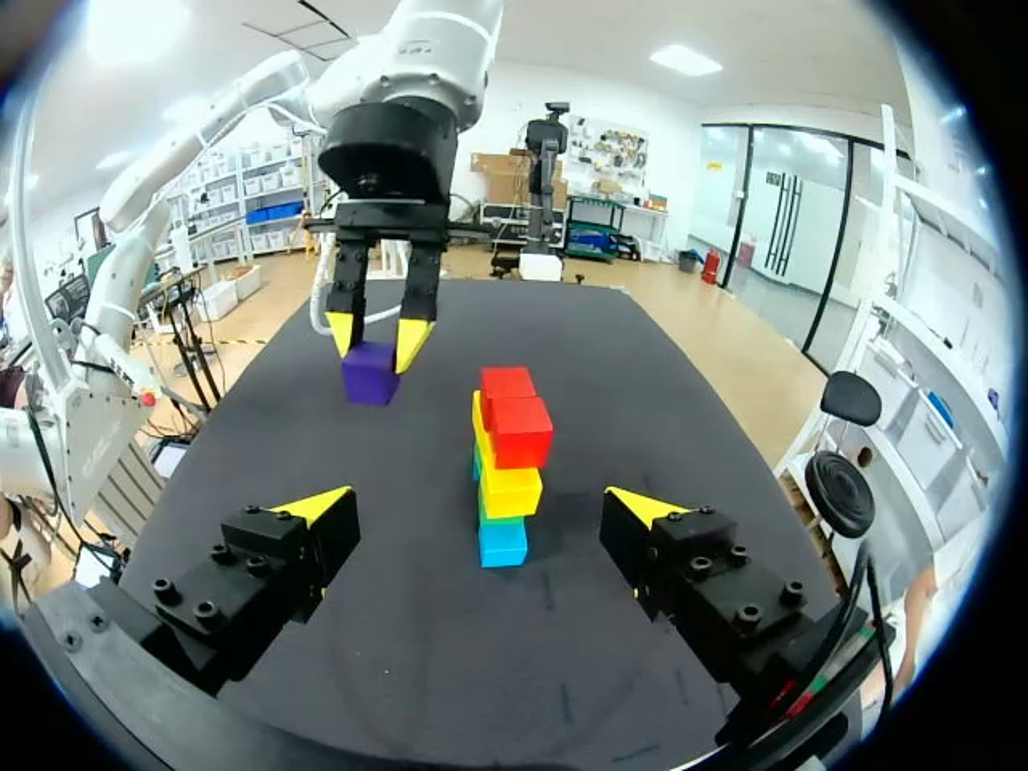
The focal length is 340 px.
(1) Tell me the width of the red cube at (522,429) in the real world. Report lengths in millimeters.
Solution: 33 millimeters
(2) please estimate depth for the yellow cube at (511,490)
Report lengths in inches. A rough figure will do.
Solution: 7 inches
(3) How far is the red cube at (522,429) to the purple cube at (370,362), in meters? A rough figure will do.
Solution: 0.10 meters
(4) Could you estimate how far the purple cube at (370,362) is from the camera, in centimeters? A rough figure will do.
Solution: 20 centimeters
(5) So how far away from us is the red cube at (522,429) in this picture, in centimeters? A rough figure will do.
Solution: 18 centimeters
